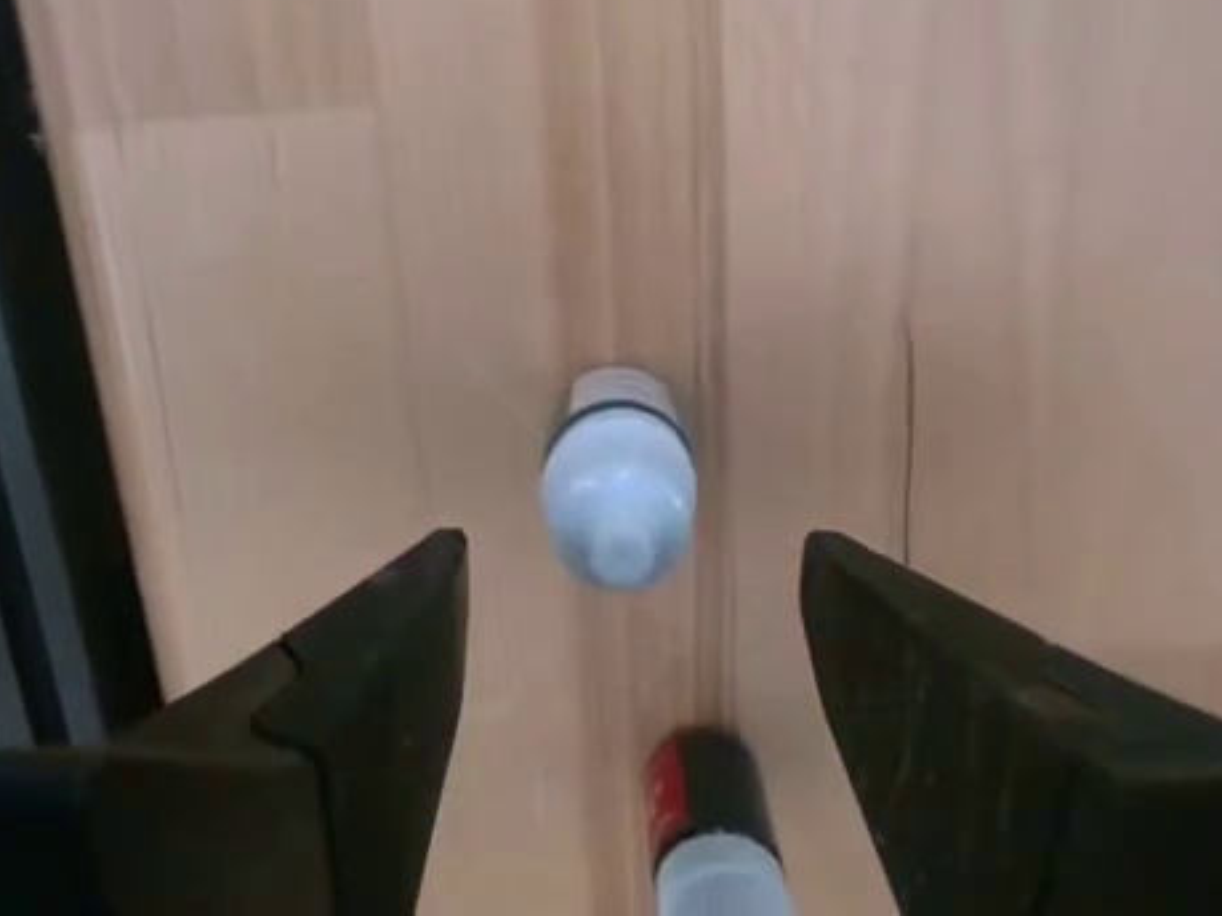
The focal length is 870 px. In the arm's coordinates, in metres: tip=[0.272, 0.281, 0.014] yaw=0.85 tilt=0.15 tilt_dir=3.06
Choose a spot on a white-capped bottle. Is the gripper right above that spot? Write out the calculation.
White-capped bottle: at (621, 477)
Going straight down, the gripper lands at: (653, 529)
Gap right in the image ≈ -0.004 m
Gap up in the image ≈ 0.019 m
Image right, in the arm's axes = (cos(yaw), sin(yaw)) = (cos(0.85), sin(0.85)) = (0.660, 0.751)
Image up, in the arm's axes = (-sin(yaw), cos(yaw)) = (-0.751, 0.660)
Move = gap right × image right + gap up × image up = -0.004 × (0.660, 0.751) + 0.019 × (-0.751, 0.660) = (-0.017, 0.010) m
Target = tip + move = (0.272, 0.281) + (-0.017, 0.010) = (0.255, 0.291) m
Distance to move = √((-0.017)² + 0.010²) = 0.01972 m
Lined up (within 0.02 m)? 0.01972 < 0.02, so yes
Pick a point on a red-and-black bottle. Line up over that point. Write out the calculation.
Red-and-black bottle: at (709, 837)
Going straight down, the gripper lands at: (653, 529)
Gap right in the image ≈ 0.009 m
Gap up in the image ≈ -0.037 m
Image right, in the arm's axes = (cos(yaw), sin(yaw)) = (cos(0.85), sin(0.85)) = (0.660, 0.751)
Image up, in the arm's axes = (-sin(yaw), cos(yaw)) = (-0.751, 0.660)
Move = gap right × image right + gap up × image up = 0.009 × (0.660, 0.751) + (-0.037) × (-0.751, 0.660) = (0.034, -0.018) m
Target = tip + move = (0.272, 0.281) + (0.034, -0.018) = (0.306, 0.263) m
Distance to move = √(0.034² + (-0.018)²) = 0.038 m
Already lined up (within 0.02 m)? 0.038 ≥ 0.02, so no
